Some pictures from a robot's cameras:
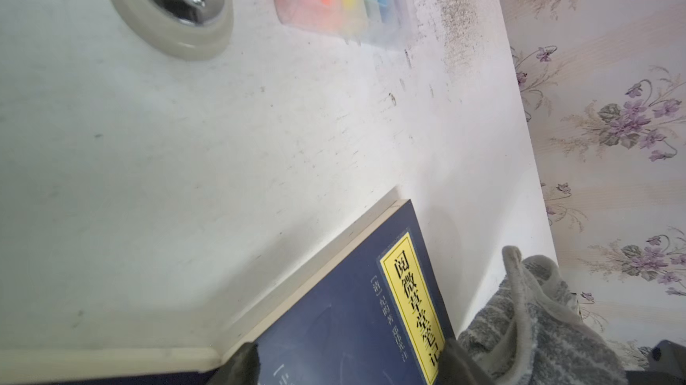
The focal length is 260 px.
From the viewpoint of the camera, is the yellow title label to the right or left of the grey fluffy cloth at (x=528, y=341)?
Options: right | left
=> left
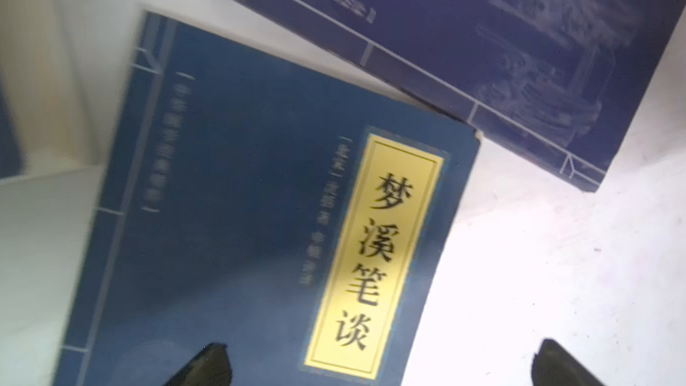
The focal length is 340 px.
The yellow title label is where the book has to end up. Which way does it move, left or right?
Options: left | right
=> right
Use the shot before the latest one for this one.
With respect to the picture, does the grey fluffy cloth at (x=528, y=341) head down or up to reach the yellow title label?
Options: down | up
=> up
